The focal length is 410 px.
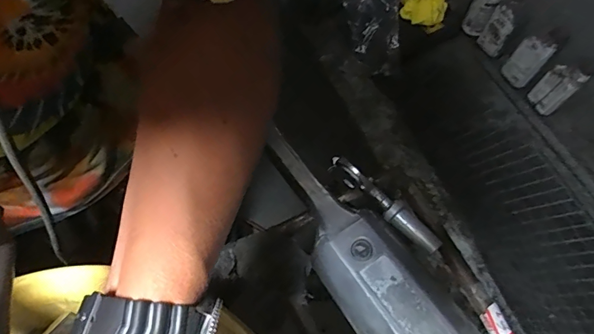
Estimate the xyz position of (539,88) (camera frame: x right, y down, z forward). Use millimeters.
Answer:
(725, -235, 1239)

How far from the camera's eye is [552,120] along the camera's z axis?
1275mm

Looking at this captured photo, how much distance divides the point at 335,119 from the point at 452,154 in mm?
400

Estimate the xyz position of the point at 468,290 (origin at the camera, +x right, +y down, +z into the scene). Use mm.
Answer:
(183, 132, 452)

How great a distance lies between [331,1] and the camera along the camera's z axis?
142.5cm

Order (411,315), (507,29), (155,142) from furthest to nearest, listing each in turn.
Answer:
1. (507,29)
2. (411,315)
3. (155,142)

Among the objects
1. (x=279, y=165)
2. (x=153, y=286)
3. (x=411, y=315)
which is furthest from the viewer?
(x=279, y=165)

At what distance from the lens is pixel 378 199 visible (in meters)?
0.455

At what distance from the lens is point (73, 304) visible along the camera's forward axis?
36.9 centimetres

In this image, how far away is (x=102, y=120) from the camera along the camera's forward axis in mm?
442

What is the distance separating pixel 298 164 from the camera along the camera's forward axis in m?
0.471

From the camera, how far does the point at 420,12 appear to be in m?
1.363

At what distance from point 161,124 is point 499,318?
1.302 feet

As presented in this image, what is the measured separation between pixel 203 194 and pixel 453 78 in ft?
4.394

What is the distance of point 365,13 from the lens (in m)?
1.347

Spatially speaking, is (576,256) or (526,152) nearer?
(576,256)

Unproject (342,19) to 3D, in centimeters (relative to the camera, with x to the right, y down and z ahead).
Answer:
(15.2, -50.1, 138.5)

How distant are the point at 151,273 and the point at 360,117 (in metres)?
1.226

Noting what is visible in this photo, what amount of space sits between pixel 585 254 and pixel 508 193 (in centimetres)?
24.4

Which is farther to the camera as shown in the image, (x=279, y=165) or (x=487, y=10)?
(x=487, y=10)

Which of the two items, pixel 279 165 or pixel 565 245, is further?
pixel 565 245

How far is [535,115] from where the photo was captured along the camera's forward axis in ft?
4.266

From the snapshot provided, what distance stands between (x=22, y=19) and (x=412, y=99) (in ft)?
4.168
